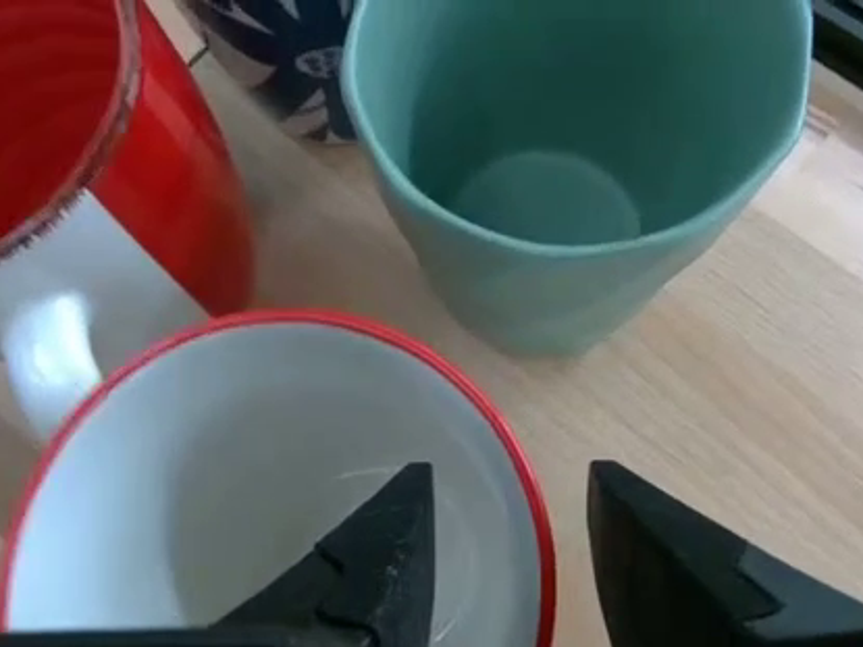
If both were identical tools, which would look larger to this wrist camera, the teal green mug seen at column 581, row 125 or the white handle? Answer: The white handle.
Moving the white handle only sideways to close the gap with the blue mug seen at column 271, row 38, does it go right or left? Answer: Right.
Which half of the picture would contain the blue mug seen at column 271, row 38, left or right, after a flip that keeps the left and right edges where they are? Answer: Left.
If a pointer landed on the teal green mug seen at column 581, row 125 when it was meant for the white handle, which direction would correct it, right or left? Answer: Left.
